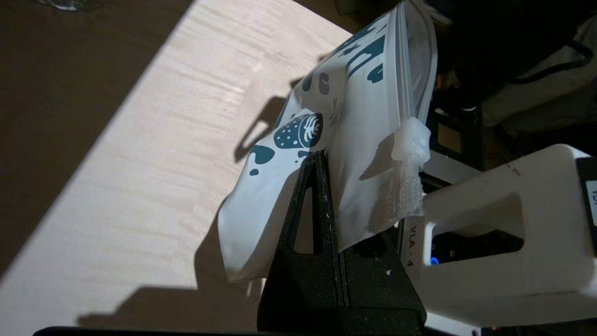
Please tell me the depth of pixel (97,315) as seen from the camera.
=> Approximately 17.7 cm.
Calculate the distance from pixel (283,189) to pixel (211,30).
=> Just about 22.0 cm.
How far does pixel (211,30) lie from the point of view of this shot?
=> It's about 28.3 cm away.
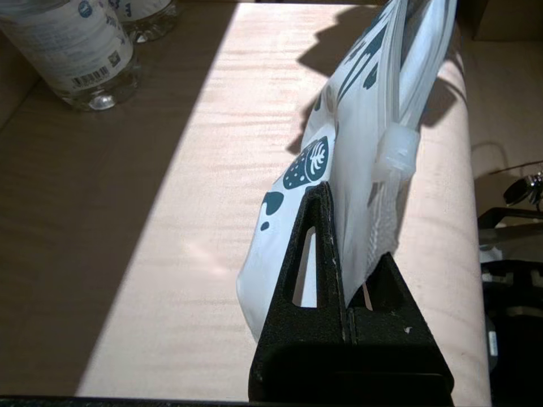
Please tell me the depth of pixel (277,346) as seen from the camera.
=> Approximately 7.1 cm.
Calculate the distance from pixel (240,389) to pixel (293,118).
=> Just about 18.2 cm.
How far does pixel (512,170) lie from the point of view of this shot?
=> It's about 109.4 cm away.
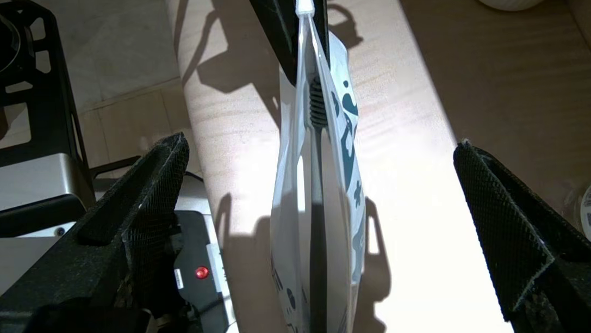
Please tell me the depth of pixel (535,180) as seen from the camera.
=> Approximately 28.4 cm.
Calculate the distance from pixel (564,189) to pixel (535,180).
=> Just about 2.4 cm.
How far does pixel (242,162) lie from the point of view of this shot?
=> It's about 28.5 cm away.
